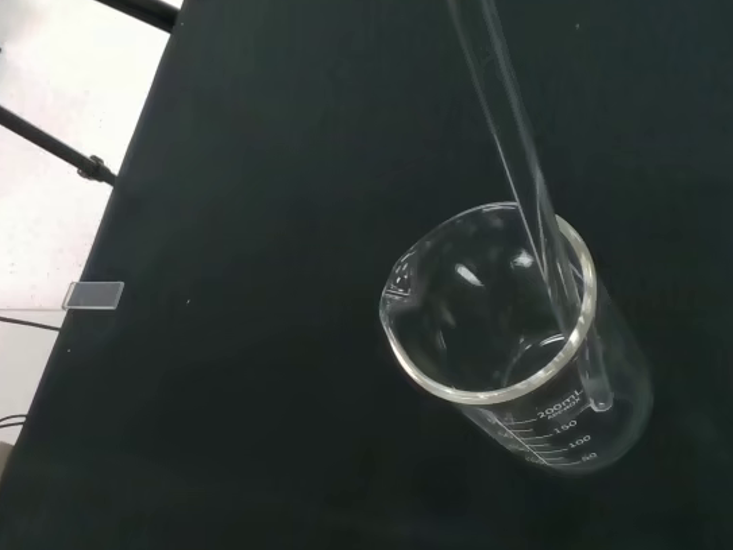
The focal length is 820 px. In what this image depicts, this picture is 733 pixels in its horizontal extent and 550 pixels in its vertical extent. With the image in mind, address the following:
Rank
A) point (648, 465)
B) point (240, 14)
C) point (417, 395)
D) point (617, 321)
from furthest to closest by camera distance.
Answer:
point (240, 14)
point (417, 395)
point (648, 465)
point (617, 321)

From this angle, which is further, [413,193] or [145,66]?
[145,66]

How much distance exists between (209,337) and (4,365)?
1.439 meters

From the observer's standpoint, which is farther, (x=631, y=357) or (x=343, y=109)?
(x=343, y=109)

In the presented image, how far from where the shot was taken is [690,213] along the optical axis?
34.5 cm

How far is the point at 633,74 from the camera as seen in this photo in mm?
389

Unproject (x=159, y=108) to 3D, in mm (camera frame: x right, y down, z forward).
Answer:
(-139, -113, 559)

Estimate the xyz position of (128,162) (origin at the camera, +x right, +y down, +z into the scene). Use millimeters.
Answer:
(-157, -75, 548)

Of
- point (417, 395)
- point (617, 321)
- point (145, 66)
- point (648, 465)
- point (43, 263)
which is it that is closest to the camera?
point (617, 321)

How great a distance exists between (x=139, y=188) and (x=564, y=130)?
0.276 m

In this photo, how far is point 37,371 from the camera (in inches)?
65.15

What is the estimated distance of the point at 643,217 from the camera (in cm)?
35.4

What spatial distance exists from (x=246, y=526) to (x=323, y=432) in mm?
56

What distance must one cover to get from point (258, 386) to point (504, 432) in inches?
6.72

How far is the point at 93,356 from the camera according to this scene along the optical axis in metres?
0.481

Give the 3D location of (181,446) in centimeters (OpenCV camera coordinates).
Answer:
(-9.4, 8.8, 42.0)

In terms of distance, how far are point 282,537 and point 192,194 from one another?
0.742 feet

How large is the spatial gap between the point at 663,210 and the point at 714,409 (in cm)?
8.9

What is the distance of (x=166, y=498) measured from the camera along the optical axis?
40.9 centimetres

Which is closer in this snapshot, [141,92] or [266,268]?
[266,268]

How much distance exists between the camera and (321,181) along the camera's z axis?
45.7 cm

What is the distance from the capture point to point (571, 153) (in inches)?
15.20

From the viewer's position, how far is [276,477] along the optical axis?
0.384m
